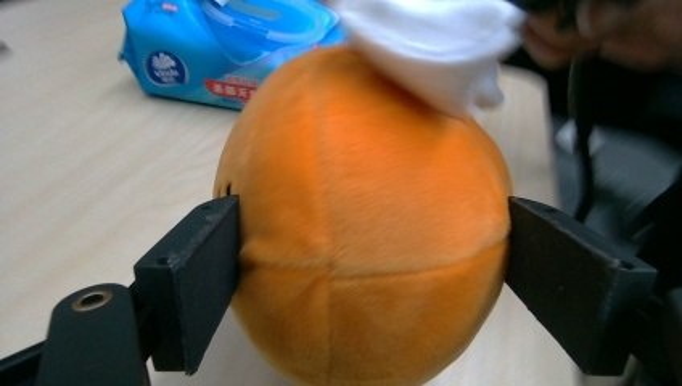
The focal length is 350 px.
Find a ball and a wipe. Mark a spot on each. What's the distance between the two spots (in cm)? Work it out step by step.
Ball: at (362, 217), depth ≈ 7.2 cm
Wipe: at (435, 44), depth ≈ 7.2 cm
Gap across the image ≈ 3.9 cm
Depth gap = 7.2 − 7.2 = 0.0 cm
Distance = √(gap across the image² + depth gap²) = √(3.9² + 0.0²) = 3.9 cm
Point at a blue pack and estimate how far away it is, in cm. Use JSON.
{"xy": [234, 49], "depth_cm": 25.1}
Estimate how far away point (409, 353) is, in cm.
7.6
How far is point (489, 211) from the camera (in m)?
0.08
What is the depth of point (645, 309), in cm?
6.2
